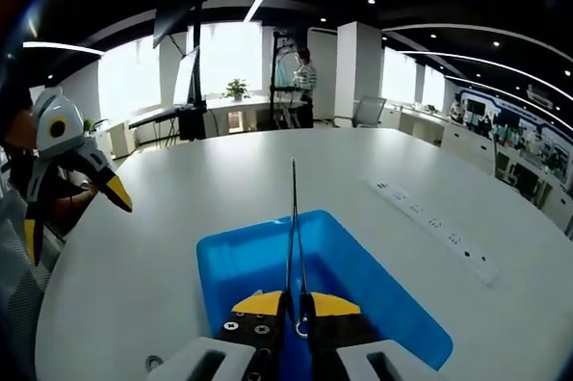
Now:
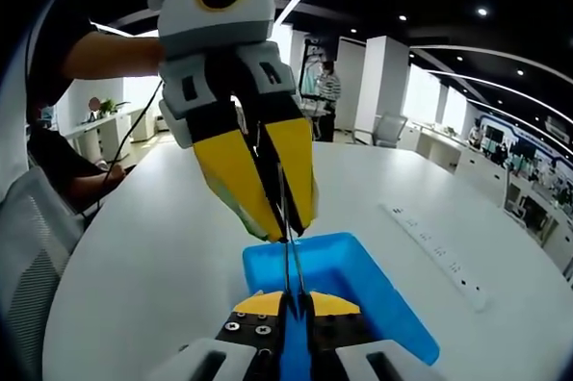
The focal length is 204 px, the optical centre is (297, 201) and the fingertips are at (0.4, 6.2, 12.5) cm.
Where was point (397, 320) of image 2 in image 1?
[395, 310]
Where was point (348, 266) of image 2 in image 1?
[327, 251]
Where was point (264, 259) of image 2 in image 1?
[224, 249]
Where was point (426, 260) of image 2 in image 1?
[421, 233]
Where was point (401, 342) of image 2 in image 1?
[402, 342]
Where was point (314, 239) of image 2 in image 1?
[281, 221]
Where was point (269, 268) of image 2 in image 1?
[233, 261]
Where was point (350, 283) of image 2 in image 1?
[333, 270]
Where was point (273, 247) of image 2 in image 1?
[234, 235]
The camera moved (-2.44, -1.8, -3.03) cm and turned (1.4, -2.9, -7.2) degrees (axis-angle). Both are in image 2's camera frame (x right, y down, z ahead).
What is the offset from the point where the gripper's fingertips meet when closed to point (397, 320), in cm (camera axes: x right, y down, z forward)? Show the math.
In image 1: (395, 310)
Lens distortion: too large to triangulate
Estimated depth ≈ 14.4 cm
Right of the camera ≈ 8.9 cm
Down from the camera ≈ 10.7 cm
From the fingertips = (right, down, depth) - fingertips = (8.9, 10.7, 14.4) - (0.4, 6.2, 12.5) = (8.5, 4.5, 1.9) cm
Would the fingertips close on that exact spot? no
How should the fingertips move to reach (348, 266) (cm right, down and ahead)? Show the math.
In image 1: (327, 251)
Lens distortion: too large to triangulate
Estimated depth ≈ 21.9 cm
Right of the camera ≈ 5.7 cm
Down from the camera ≈ 7.5 cm
From the fingertips = (right, down, depth) - fingertips = (5.7, 7.5, 21.9) - (0.4, 6.2, 12.5) = (5.3, 1.3, 9.4) cm
Would the fingertips close on that exact spot? no
